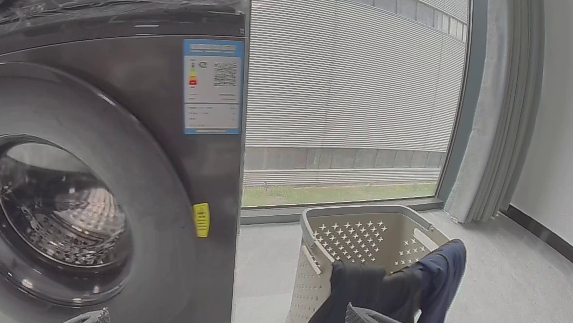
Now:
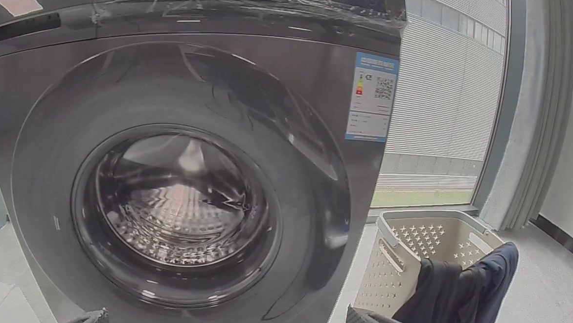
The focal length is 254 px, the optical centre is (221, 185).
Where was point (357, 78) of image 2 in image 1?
[188, 67]
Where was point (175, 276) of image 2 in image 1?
[72, 276]
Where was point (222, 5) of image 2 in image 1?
[45, 19]
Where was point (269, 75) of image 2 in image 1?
[94, 77]
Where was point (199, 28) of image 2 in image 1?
[30, 44]
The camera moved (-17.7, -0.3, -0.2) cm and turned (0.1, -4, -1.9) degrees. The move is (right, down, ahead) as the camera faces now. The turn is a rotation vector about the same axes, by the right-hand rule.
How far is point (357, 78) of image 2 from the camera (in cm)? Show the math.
Same point in image 1: (188, 67)
Lens distortion: too large to triangulate
Depth by eye ≈ 27.1 cm
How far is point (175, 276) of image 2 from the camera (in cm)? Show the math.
Same point in image 1: (72, 276)
Lens distortion: too large to triangulate
Depth by eye ≈ 44.7 cm
